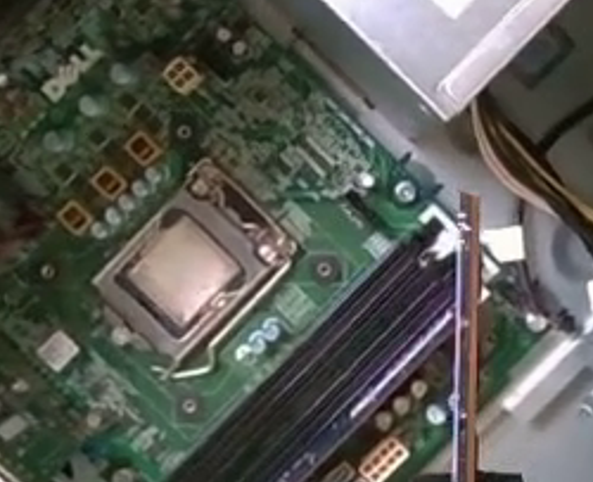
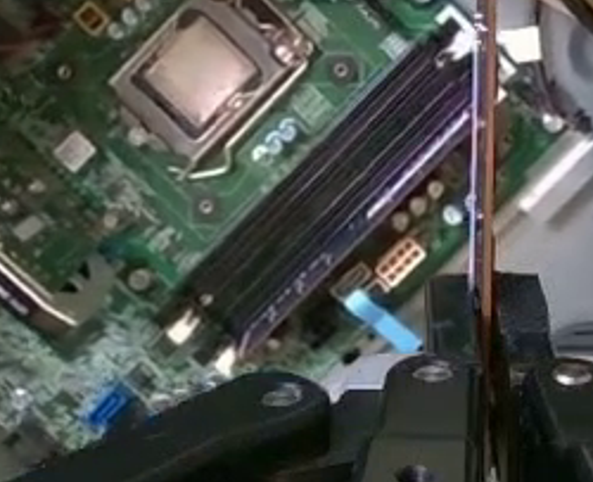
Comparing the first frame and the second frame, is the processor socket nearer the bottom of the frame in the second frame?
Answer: No.
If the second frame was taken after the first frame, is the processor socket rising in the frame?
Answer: Yes.
